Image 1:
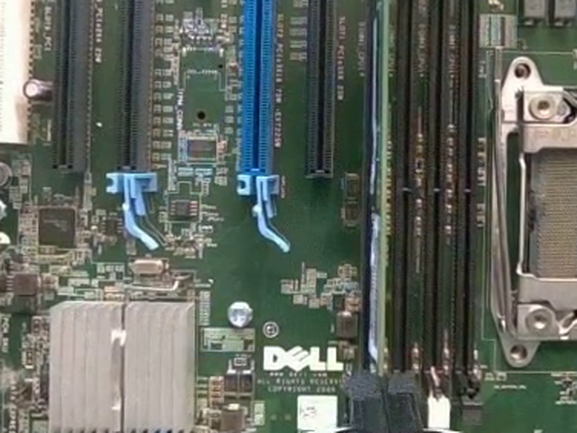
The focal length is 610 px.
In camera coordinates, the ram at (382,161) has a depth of 7 inches.
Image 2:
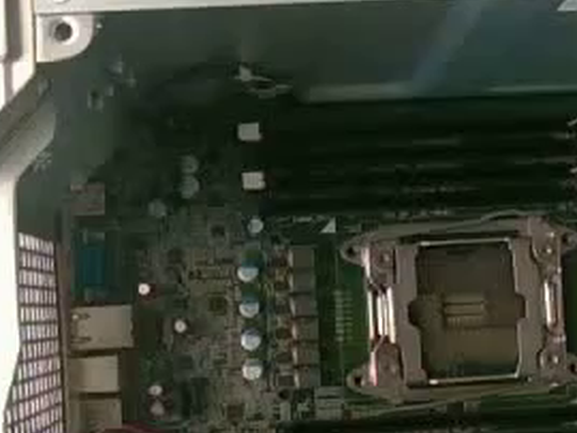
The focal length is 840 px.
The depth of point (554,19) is 11 inches.
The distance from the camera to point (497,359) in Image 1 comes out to 8 inches.
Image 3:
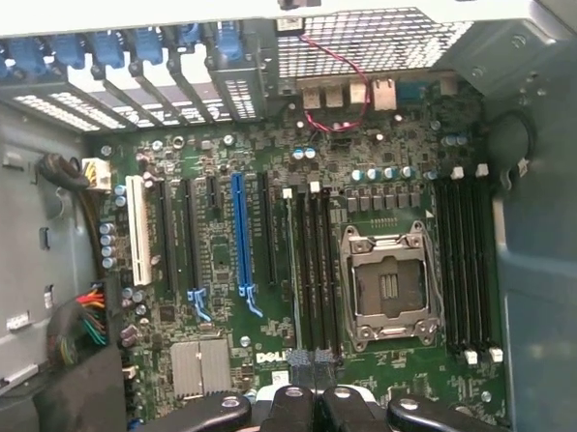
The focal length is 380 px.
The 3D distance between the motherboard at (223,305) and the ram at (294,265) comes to 3 inches.
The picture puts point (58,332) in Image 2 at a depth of 13 inches.
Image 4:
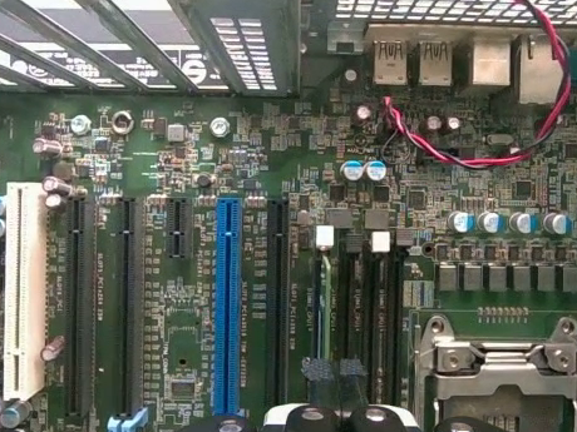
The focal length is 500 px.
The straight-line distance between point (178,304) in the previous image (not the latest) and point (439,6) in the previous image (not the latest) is 11 inches.
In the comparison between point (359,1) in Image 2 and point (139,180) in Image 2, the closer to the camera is point (359,1) in Image 2.
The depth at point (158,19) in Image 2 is 9 inches.
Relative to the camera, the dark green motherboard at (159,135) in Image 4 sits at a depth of 8 inches.
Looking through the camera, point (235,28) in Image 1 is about 8 inches away.
